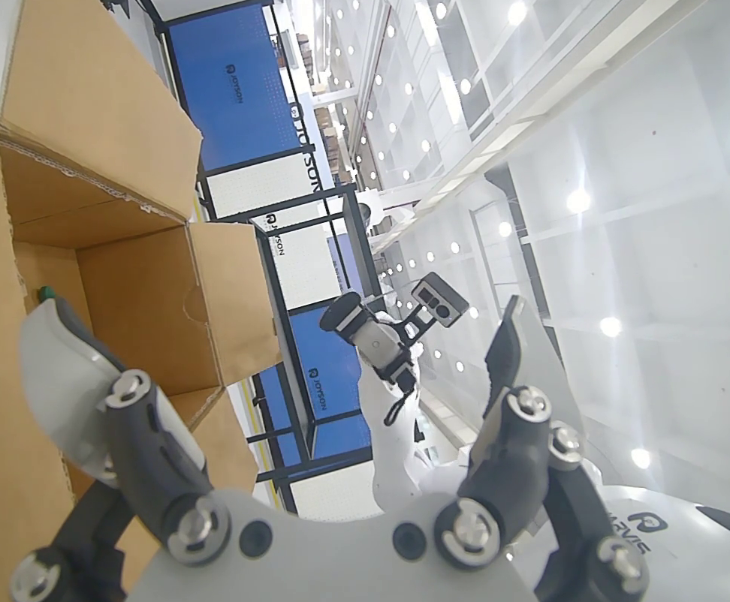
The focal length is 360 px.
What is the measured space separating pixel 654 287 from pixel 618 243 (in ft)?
1.968

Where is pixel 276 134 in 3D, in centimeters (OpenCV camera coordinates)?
(-79.0, -148.4, 307.8)

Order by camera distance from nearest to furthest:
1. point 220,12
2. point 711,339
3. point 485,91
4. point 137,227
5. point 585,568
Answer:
point 585,568 < point 137,227 < point 220,12 < point 711,339 < point 485,91

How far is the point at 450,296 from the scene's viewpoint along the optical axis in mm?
461

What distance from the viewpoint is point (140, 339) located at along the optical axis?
0.463m

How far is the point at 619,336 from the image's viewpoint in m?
4.428

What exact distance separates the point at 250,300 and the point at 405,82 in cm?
629.7

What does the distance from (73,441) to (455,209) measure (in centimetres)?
680.0

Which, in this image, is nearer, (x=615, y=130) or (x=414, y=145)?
(x=615, y=130)

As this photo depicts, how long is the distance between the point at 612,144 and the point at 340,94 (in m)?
3.673

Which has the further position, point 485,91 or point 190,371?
point 485,91

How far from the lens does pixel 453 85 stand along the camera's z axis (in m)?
5.223

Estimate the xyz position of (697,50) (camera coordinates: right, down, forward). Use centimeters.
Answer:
(306.8, -228.7, 314.4)

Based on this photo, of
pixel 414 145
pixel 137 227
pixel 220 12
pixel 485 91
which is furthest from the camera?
pixel 414 145

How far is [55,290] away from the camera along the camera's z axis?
1.239 feet

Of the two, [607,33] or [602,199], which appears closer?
[607,33]

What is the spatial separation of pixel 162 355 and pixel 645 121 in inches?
194.41

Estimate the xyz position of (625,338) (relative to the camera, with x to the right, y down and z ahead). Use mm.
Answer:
(3061, 443, 4370)

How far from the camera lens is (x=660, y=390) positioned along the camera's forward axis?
166.50 inches

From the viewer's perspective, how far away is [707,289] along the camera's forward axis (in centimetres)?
359.7

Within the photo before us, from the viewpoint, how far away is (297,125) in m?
3.119

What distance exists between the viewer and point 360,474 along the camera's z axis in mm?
3233

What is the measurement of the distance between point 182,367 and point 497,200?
19.490 feet
